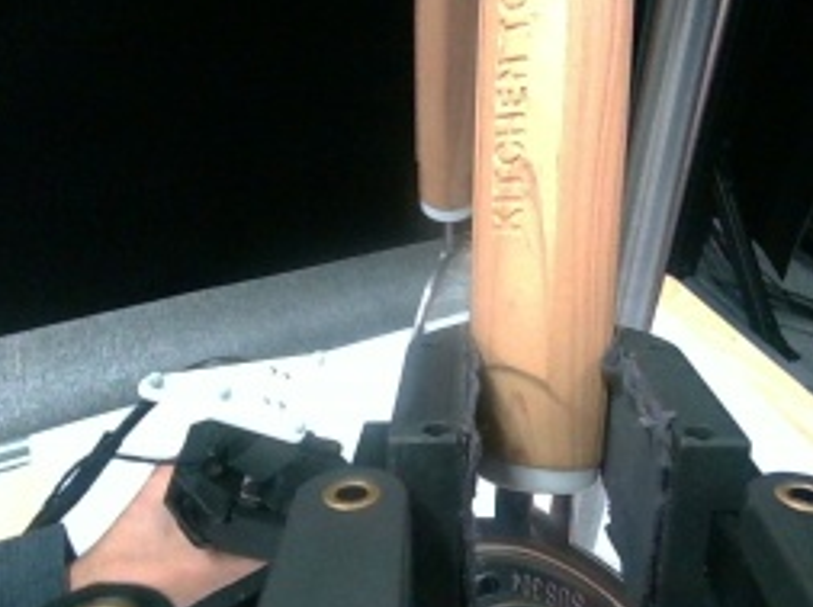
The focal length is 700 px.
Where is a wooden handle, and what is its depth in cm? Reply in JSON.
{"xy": [557, 14], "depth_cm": 8.8}
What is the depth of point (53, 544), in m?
0.359
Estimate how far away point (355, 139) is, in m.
1.300
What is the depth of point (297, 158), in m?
1.272
